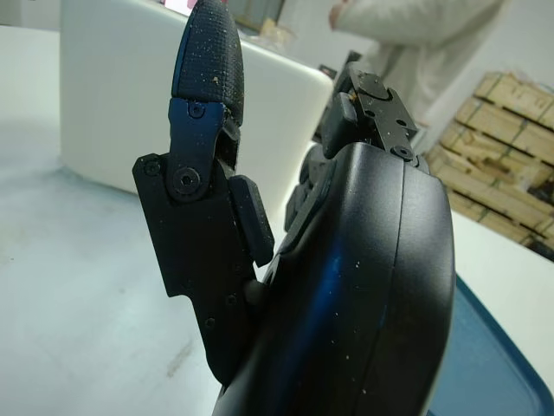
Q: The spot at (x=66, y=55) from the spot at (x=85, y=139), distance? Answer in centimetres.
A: Roughly 6.4 centimetres
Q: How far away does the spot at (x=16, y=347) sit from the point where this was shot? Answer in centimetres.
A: Roughly 13.8 centimetres
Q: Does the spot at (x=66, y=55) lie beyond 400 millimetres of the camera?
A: No
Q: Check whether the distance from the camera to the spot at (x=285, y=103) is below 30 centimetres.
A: Yes
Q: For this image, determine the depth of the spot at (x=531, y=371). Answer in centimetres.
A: Roughly 24.4 centimetres
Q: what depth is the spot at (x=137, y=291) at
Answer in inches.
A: Roughly 7.4 inches
